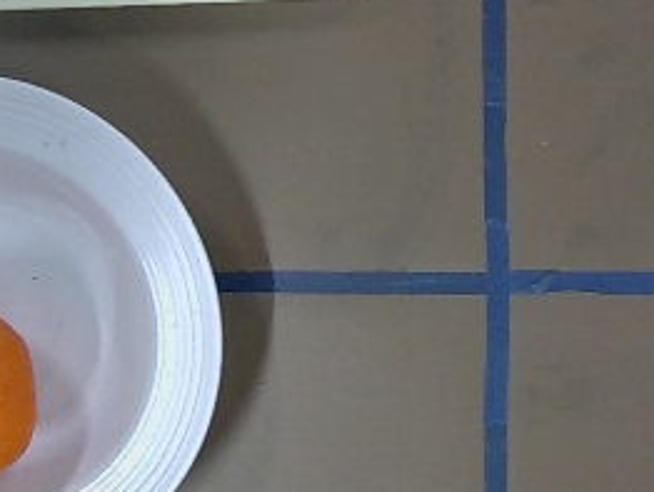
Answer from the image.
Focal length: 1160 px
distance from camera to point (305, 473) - 52.3 centimeters.
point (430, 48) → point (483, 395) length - 15.2 centimeters.
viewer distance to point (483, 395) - 50.9 centimeters.
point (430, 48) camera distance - 49.4 centimeters.
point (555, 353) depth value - 50.3 centimeters.
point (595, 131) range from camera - 49.1 centimeters.
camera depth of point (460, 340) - 50.8 centimeters.
